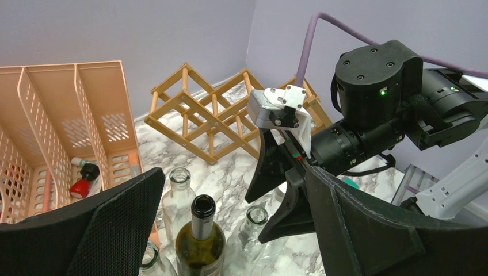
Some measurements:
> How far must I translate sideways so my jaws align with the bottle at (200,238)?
Left: 0.053 m.
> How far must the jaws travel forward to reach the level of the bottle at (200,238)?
Approximately 0.032 m.
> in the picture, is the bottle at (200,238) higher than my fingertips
No.
